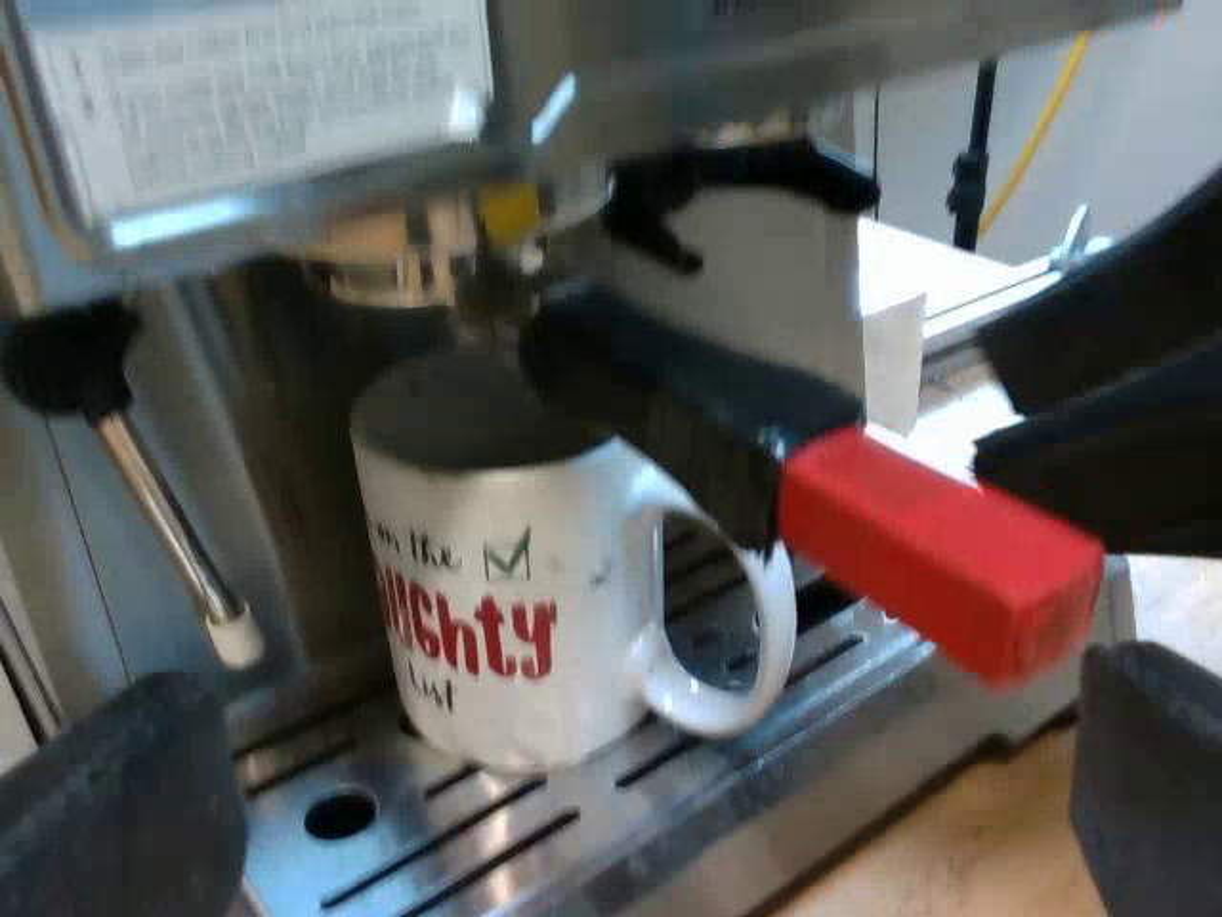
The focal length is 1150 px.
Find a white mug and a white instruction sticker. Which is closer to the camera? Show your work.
White mug: at (516, 524), depth ~ 27.3 cm
White instruction sticker: at (176, 106), depth ~ 16.4 cm
Depths: 16.4 < 27.3
Closer to the camera: white instruction sticker
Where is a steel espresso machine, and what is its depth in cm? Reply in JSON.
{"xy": [273, 201], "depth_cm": 17.8}
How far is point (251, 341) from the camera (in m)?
0.302
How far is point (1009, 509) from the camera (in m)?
0.170
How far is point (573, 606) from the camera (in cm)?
28.9
